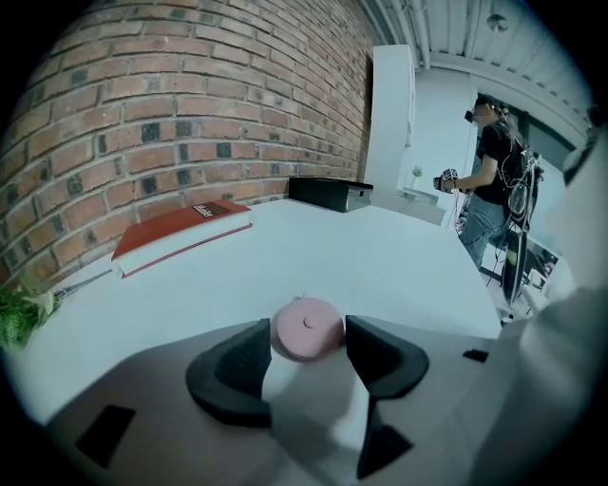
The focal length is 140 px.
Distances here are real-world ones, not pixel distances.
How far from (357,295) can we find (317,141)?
0.68 meters

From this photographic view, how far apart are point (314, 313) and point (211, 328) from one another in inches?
3.54

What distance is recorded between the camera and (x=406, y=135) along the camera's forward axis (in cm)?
66.0

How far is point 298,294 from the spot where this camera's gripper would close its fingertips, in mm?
36

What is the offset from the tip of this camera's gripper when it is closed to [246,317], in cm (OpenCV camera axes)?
(-6.1, 1.0, 0.4)

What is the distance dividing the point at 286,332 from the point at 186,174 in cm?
39.9

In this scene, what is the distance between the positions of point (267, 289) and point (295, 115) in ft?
1.97

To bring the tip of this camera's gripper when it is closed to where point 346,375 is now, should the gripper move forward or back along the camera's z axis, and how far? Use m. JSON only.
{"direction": "back", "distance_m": 0.033}

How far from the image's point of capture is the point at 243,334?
6.7 cm

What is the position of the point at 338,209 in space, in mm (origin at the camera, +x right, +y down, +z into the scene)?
(96, -110, 413)

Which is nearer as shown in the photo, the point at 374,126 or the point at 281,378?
the point at 281,378

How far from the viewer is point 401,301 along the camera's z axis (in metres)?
0.13

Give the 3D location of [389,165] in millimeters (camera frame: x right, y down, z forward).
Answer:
(559, -541, 804)

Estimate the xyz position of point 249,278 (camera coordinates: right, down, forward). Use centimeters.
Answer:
(-6.6, 3.8, 15.8)

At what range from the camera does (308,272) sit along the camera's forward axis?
172 millimetres

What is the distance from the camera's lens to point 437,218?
0.72 metres

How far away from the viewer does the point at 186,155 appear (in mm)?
245

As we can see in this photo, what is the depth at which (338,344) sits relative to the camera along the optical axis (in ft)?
0.31

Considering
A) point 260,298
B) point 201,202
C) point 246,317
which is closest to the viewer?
point 246,317

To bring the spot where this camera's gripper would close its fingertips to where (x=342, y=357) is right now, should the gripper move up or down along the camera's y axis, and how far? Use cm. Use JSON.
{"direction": "down", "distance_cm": 2.9}

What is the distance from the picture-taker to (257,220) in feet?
1.05

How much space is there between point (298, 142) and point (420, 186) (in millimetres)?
1932

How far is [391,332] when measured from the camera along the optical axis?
62 mm

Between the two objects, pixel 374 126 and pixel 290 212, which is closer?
pixel 290 212

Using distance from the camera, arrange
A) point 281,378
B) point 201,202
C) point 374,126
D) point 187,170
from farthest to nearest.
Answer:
point 374,126 > point 201,202 > point 187,170 > point 281,378

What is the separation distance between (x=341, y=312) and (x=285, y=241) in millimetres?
150

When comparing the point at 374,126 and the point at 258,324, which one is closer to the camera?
the point at 258,324
